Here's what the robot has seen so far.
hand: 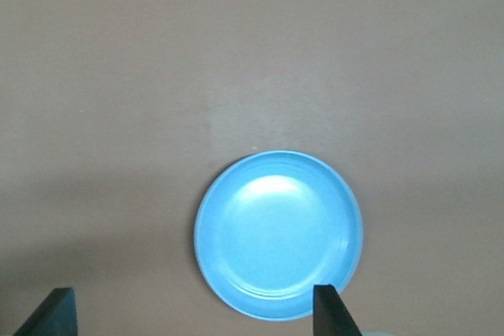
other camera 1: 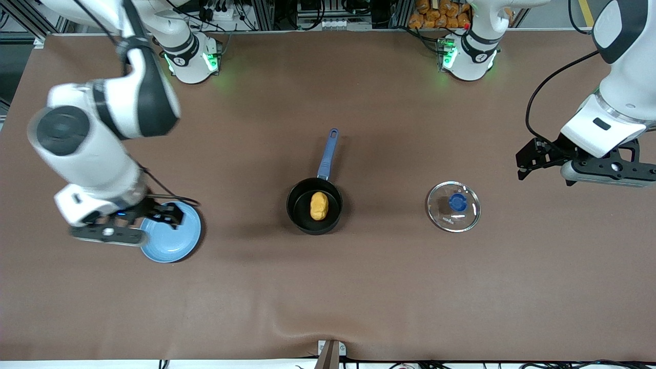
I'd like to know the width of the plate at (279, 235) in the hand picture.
Probably around 20.2cm.

